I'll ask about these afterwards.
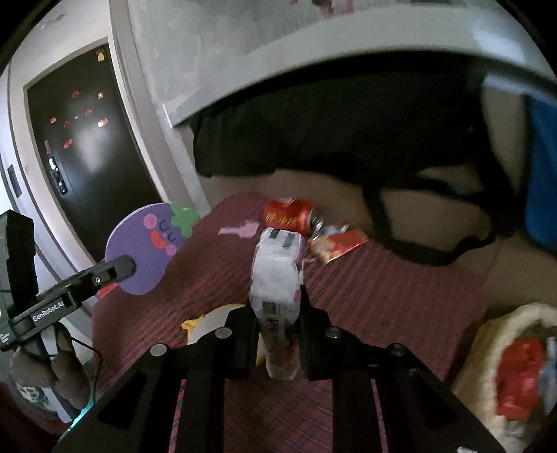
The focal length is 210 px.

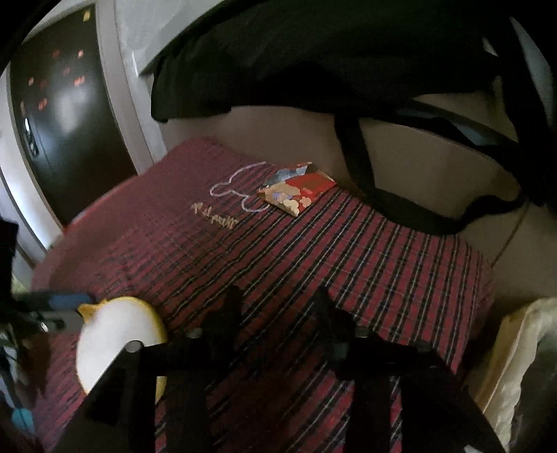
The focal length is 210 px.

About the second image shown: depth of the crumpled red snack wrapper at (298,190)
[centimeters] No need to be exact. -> around 26 cm
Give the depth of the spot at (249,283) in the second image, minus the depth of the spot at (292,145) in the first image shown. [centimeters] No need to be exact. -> -14 cm
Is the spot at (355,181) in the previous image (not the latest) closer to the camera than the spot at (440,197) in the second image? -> no
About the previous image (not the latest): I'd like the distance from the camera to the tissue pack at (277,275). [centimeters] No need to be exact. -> around 8 cm
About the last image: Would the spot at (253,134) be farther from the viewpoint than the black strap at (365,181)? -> yes
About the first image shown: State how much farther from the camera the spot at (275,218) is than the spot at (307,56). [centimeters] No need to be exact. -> around 19 cm
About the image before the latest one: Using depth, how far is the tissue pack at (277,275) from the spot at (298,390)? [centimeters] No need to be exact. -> around 18 cm
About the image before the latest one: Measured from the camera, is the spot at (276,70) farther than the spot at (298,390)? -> yes
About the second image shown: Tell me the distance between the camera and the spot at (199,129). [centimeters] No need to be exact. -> around 47 cm
